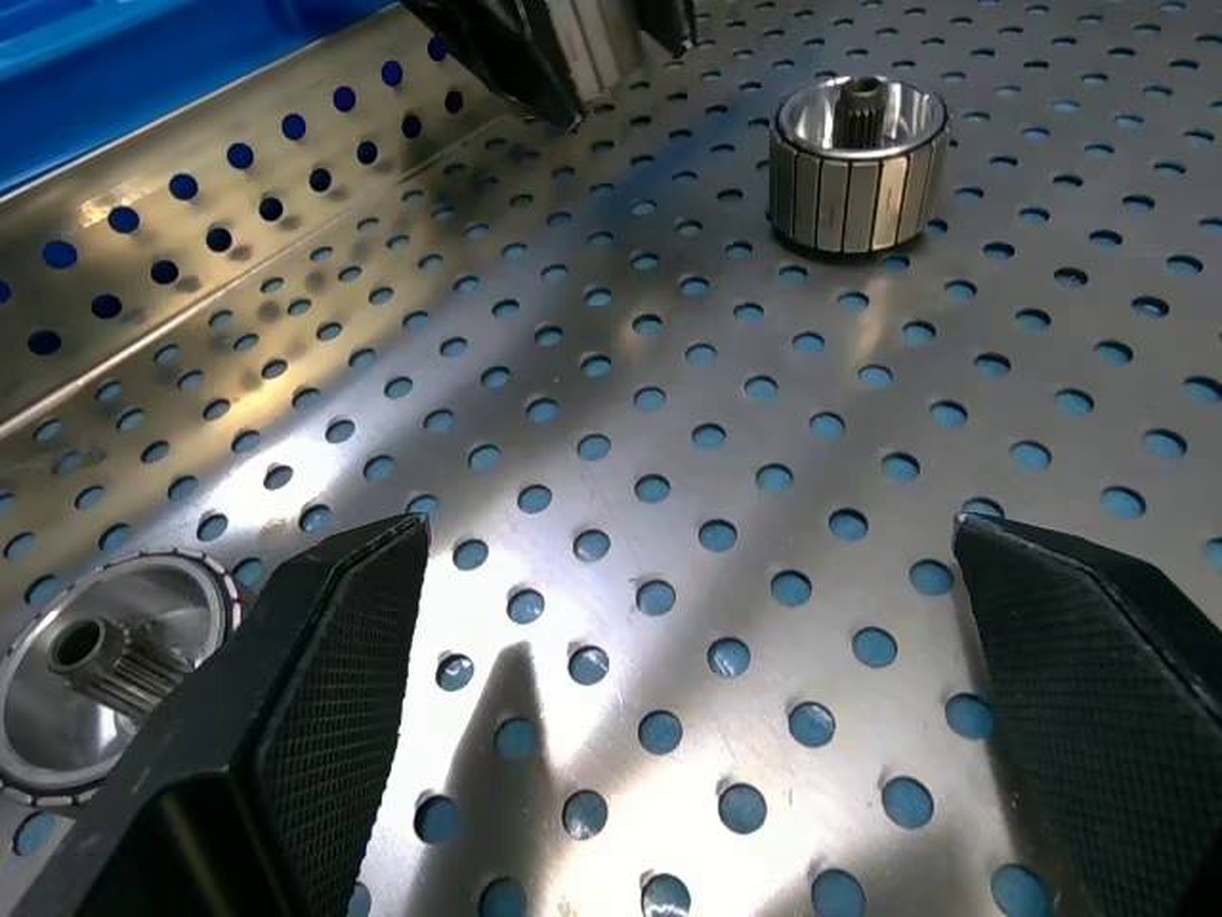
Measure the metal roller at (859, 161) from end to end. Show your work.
Real size: about 3.5 cm
Opposite edges: (859, 77), (859, 253)
Apparent size = 253 - 77 = 176 px
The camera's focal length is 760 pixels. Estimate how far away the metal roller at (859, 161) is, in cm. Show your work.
Distance = focal length * real size / apparent size = 760 * 3.5 / 176 = 15.1 cm
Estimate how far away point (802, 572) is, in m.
0.12
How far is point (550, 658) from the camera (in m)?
0.12
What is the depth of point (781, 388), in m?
0.14
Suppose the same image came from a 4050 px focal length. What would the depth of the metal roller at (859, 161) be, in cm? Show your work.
Distance = focal length * real size / apparent size = 4050 * 3.5 / 176 = 80.5 cm
